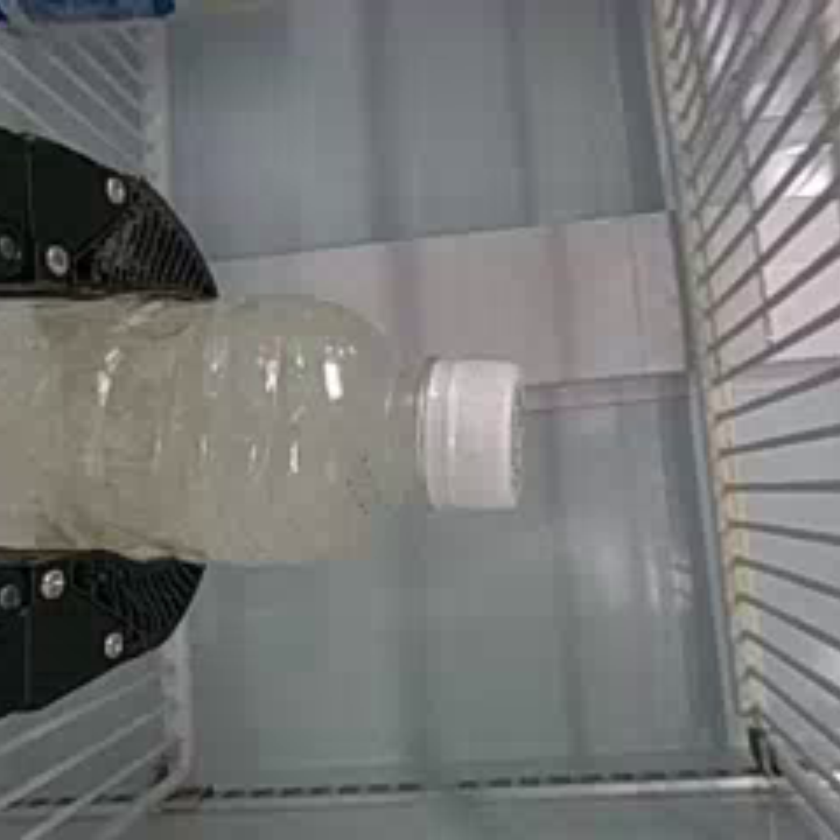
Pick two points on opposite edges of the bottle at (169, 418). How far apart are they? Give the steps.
Physical span: about 5.0 cm
Endpoints: (169, 302), (169, 554)
Span in pixels = 554 - 302 = 252 px
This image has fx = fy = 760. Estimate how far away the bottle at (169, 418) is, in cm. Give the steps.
Depth = focal length * physical span / span in pixels = 760 * 5.0 / 252 = 15.1 cm
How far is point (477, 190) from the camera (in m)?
0.410
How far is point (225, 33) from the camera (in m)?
0.434
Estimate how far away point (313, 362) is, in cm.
14.5
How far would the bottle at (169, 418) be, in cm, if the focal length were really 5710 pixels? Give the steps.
Depth = focal length * physical span / span in pixels = 5710 * 5.0 / 252 = 113.3 cm
